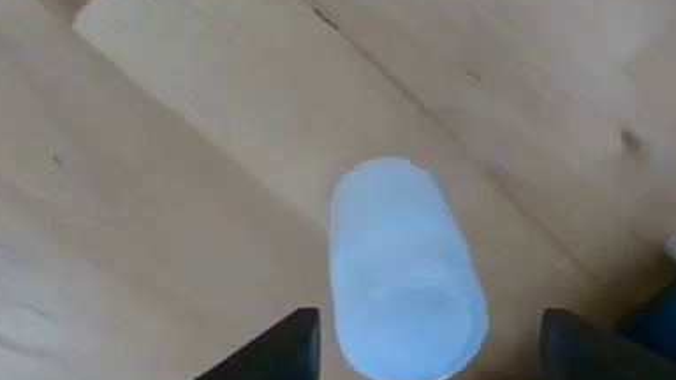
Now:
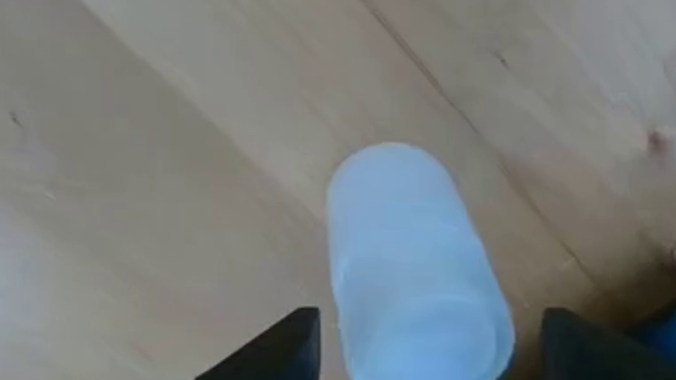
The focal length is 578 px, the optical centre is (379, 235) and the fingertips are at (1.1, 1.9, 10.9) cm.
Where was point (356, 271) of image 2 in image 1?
[349, 263]
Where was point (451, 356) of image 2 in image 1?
[432, 334]
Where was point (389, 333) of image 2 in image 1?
[378, 318]
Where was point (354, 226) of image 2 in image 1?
[347, 227]
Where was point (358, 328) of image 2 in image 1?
[349, 312]
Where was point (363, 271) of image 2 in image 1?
[356, 264]
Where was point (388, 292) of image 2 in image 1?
[373, 277]
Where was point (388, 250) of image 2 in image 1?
[373, 243]
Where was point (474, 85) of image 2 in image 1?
[452, 102]
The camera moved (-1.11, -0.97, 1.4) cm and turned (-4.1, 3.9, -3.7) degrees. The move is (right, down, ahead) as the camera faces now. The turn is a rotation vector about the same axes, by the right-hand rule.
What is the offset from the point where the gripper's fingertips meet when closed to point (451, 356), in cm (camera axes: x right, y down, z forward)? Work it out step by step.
In image 1: (432, 334)
Lens distortion: small
With the camera's turn undone = (432, 334) rotated by (4.1, -3.9, 3.7) degrees = (387, 294)
Shift in x = 387 - 451 = -64 px
Pixels from centre = 387 - 379 = 8 px
Depth = (focal length * move right - pixels from centre * move ahead) / shift = (578 * (-1.11) - 8 * 1.4) / (-64) = (-641.58 - 11.2) / (-64) = -652.78 / (-64) = 10.2 cm
Right of the camera = (x - centre x) * depth / focal length = (451 - 379) * 10.2 / 578 = 1.3 cm
Down from the camera = (y - centre y) * depth / focal length = (356 - 235) * 10.2 / 578 = 2.1 cm
Offset = (right, down, depth) - fingertips = (1.3, 2.1, 10.2) - (1.1, 1.9, 10.9) = (0.2, 0.2, -0.7) cm
Between the fingers? yes
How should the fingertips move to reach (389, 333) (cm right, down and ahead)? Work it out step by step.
In image 1: (378, 318)
Lens distortion: small
With the camera's turn undone = (378, 318) rotated by (4.1, -3.9, 3.7) degrees = (335, 275)
Shift in y = 275 - 333 = -58 px
Pixels from centre = 275 - 235 = 40 px
Depth = (focal length * move down - pixels from centre * move ahead) / shift = (578 * (-0.97) - 40 * 1.4) / (-58) = (-560.66 - 56) / (-58) = -616.66 / (-58) = 10.6 cm
Right of the camera = (x - centre x) * depth / focal length = (389 - 379) * 10.6 / 578 = 0.2 cm
Down from the camera = (y - centre y) * depth / focal length = (333 - 235) * 10.6 / 578 = 1.8 cm
Offset = (right, down, depth) - fingertips = (0.2, 1.8, 10.6) - (1.1, 1.9, 10.9) = (-0.9, -0.1, -0.3) cm
Between the fingers? yes
